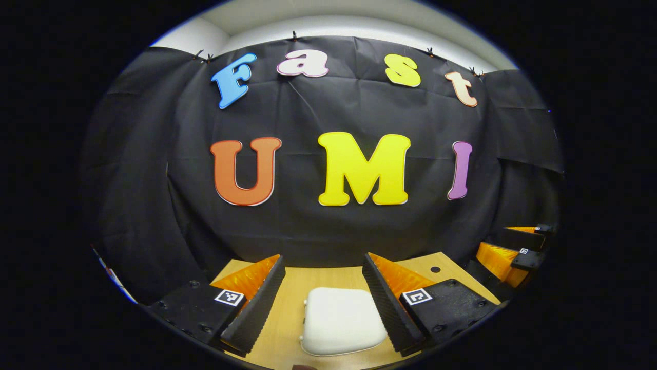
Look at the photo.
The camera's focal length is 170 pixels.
Question: What's the camera depth reading for point (x=321, y=254)?
Answer: Its depth is about 60.6 cm.

Question: please estimate depth for point (x=313, y=78)
Answer: The camera is 49.8 cm from point (x=313, y=78).

Question: From this vantage point, how far off is point (x=434, y=245)?
Answer: The camera is 60.8 cm from point (x=434, y=245).

Question: how far away is point (x=294, y=137) from the camera in this shot
Answer: 53.8 cm from the camera.

